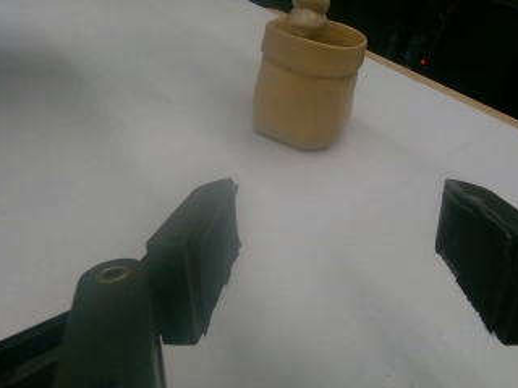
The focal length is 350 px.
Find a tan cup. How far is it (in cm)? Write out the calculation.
Pixel: (309, 67)
Edge pixels: (294, 145), (315, 37)
Size in pixels = sqrt((315 - 294)^2 + (145 - 37)^2) = 110 px
Actual size: about 7.4 cm
Depth = focal length * actual size / size in pixels = 350 * 7.4 / 110 = 23.5 cm
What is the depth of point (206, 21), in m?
0.471
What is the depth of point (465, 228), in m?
0.086
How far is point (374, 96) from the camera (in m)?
0.381
